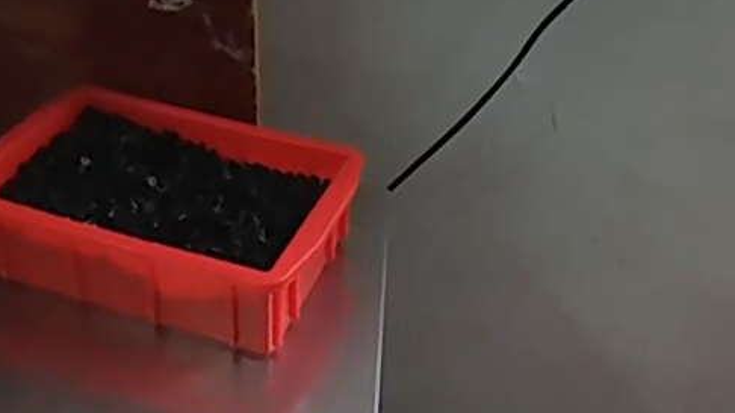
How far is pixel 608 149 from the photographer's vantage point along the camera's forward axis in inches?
29.87

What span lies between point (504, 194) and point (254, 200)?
0.341 m

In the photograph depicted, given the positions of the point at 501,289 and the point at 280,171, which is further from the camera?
the point at 501,289

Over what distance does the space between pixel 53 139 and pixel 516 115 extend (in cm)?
37.8

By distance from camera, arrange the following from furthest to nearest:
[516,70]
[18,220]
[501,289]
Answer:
[501,289] → [516,70] → [18,220]

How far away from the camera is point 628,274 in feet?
2.817

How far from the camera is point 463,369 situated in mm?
865

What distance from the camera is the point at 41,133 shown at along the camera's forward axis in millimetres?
529

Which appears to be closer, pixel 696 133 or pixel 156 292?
pixel 156 292

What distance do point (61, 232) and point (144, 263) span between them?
0.153ft

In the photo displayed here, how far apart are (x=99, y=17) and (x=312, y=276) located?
20.3cm

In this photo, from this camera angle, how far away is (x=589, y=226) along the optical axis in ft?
2.713

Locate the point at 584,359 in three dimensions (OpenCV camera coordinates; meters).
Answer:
(0.225, 0.158, 0.896)

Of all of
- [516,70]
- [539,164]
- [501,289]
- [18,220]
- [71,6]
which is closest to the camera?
[18,220]

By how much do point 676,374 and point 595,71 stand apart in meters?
0.385

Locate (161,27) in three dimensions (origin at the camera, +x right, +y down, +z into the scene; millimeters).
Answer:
(-126, -109, 529)

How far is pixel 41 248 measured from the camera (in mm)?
467

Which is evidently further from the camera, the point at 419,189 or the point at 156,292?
the point at 419,189

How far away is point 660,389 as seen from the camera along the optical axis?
3.016 ft

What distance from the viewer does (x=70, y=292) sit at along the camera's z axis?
18.99 inches

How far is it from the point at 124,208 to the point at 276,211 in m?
0.087

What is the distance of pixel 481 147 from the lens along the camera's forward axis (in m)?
0.752

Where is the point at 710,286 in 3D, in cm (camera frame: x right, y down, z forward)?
(34.5, 8.1, 87.4)
